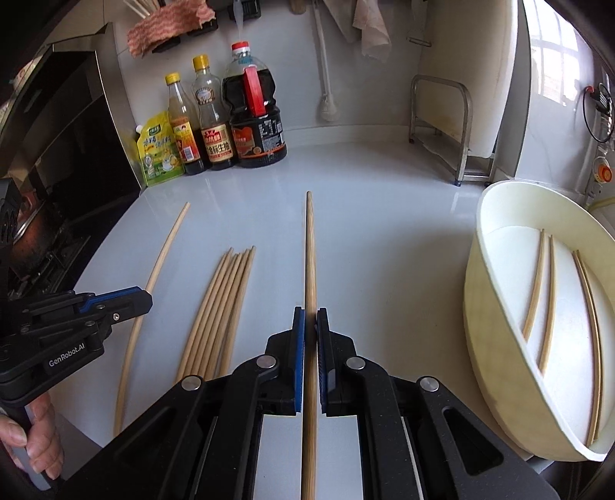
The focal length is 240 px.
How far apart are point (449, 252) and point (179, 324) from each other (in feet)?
0.936

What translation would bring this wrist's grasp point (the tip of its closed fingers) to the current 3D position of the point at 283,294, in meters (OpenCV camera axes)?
(-0.024, -0.008, 0.083)

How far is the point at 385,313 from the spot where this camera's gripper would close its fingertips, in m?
0.083

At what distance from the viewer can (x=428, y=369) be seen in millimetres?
146

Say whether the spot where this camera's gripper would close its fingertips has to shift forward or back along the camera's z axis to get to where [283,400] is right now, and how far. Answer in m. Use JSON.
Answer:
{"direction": "back", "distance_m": 0.064}

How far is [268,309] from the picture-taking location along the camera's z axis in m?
0.202

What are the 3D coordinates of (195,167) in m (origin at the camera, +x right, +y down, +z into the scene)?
(-0.251, -0.209, 0.450)

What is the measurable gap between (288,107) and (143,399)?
544 mm

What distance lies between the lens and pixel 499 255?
0.175m

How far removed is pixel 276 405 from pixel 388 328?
0.132 meters

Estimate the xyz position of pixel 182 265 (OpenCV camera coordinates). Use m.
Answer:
(-0.154, 0.004, 0.257)

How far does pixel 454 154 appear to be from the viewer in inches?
13.62

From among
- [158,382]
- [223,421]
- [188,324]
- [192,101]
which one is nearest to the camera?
[223,421]

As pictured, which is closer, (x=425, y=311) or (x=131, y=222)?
(x=425, y=311)

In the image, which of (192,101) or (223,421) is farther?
(192,101)

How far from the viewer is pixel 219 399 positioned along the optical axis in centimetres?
6.5

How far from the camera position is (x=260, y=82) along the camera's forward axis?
0.317 metres

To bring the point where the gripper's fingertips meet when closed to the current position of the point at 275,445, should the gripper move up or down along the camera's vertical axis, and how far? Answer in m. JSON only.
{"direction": "down", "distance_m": 0.087}

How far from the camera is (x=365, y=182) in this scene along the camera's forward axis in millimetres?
337

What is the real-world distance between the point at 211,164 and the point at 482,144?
525mm

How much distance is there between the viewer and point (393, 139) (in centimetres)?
46.3

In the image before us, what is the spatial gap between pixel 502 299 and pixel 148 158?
67.3 centimetres

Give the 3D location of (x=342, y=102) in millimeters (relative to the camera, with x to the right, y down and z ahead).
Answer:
(71, -338, 415)

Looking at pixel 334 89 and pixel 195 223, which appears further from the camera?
pixel 334 89

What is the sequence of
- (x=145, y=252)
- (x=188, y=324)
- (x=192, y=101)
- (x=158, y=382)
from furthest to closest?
1. (x=192, y=101)
2. (x=145, y=252)
3. (x=188, y=324)
4. (x=158, y=382)

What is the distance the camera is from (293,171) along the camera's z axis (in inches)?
15.38

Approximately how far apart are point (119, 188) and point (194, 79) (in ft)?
1.097
